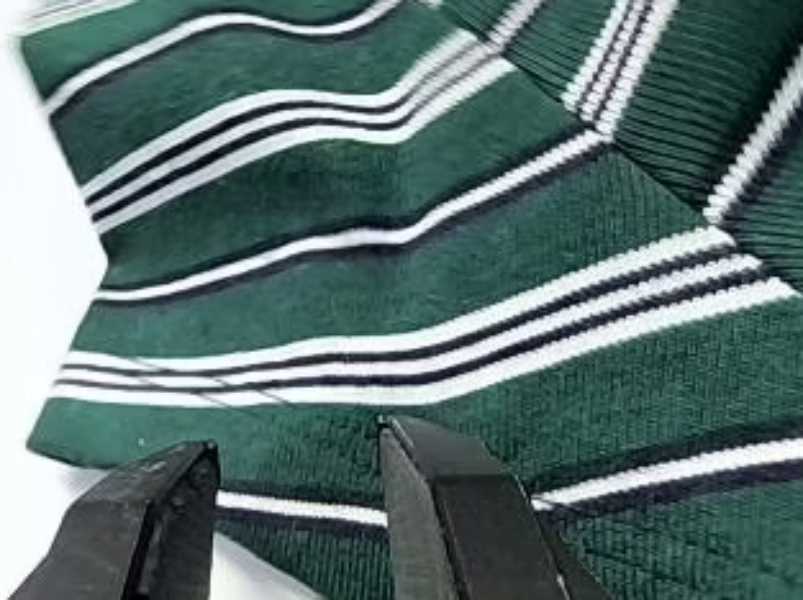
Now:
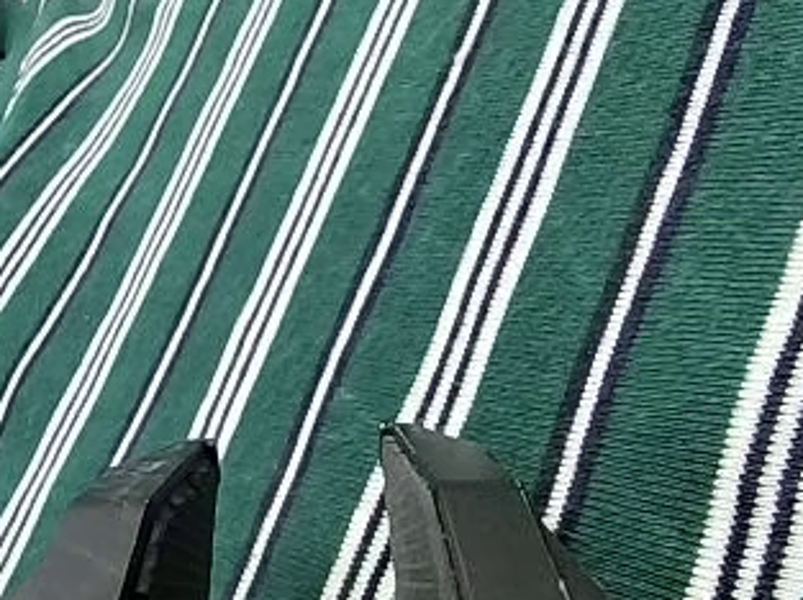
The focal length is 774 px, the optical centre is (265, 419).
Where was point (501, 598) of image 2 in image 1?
on the gripper
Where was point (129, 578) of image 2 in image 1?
on the gripper
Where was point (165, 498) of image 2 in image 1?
on the gripper
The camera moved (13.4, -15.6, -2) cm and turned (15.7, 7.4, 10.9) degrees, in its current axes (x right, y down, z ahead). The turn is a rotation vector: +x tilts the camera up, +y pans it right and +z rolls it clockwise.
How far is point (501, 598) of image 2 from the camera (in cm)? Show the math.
In image 1: it moves with the camera, so can't triangulate
Depth by eye ≈ 6.4 cm
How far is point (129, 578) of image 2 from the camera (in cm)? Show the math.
In image 1: it moves with the camera, so can't triangulate
Depth by eye ≈ 6.8 cm
